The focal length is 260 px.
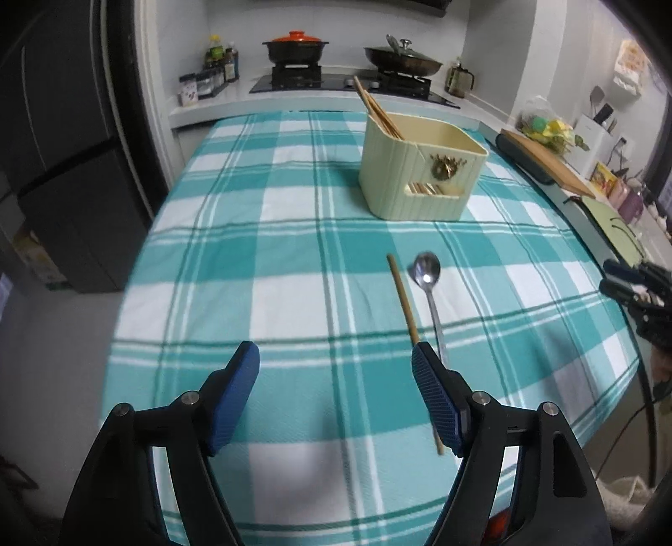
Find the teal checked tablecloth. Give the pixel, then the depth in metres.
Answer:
[251, 251], 0.305 metres

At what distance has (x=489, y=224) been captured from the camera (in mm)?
383

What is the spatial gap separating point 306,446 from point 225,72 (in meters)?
1.260

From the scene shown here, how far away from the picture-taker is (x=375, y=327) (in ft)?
0.838

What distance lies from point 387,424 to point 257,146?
0.548 metres

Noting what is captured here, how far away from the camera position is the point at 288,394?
0.208m

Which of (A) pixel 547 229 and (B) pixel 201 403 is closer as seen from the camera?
(B) pixel 201 403

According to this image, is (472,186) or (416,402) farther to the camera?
(472,186)

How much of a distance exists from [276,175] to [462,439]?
44.1 cm

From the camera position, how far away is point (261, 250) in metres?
0.307

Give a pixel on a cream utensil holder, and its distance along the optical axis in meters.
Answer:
(402, 185), 0.310 meters

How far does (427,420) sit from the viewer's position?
197 millimetres

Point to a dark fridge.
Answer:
(63, 167)

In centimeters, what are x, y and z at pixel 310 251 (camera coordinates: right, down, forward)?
(-2.8, -3.2, 31.2)

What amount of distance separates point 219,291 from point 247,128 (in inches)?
19.69

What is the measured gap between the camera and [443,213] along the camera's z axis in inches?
14.11

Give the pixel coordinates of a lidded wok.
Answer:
(400, 58)

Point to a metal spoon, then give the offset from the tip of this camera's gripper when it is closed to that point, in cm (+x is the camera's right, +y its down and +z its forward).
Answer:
(426, 269), offset (10.8, -4.5, 15.6)

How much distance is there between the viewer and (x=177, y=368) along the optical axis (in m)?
0.209

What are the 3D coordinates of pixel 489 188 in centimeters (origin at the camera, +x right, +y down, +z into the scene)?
(33.4, -19.2, 46.1)

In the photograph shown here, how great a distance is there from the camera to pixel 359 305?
27.0cm

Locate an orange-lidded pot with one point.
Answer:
(296, 43)
